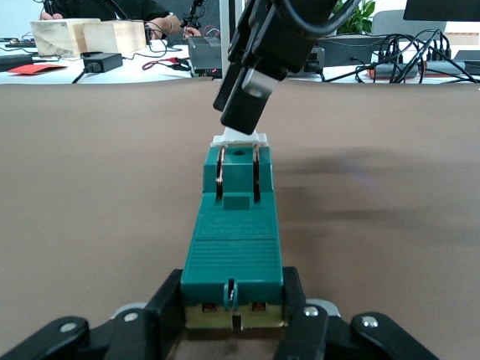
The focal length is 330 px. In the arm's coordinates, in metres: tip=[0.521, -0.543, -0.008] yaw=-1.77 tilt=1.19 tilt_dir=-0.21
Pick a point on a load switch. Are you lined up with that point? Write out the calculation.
Load switch: pixel (236, 226)
Going straight down, the gripper lands at: (234, 285)
Gap right in the picture: about 0.001 m
Gap up in the picture: about 0.011 m
Picture right, in the arm's axes = (cos(yaw), sin(yaw)) = (cos(-1.77), sin(-1.77)) = (-0.198, -0.980)
Picture up, in the arm's axes = (-sin(yaw), cos(yaw)) = (0.980, -0.198)
Move = gap right * picture right + gap up * picture up = 0.001 * (-0.198, -0.980) + 0.011 * (0.980, -0.198) = (0.011, -0.003) m
Goal = tip + move = (0.521, -0.543) + (0.011, -0.003) = (0.532, -0.546) m
Distance to move = sqrt(0.011^2 + (-0.003)^2) = 0.011 m
Lined up (within 0.02 m)? 0.011 < 0.02, so yes
